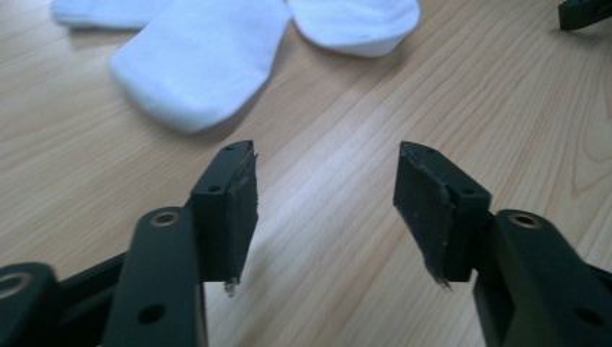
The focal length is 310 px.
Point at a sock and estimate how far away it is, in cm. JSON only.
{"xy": [360, 28], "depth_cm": 20.2}
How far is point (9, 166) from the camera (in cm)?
14.8
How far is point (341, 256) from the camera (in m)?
0.141
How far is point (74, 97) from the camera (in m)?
0.170
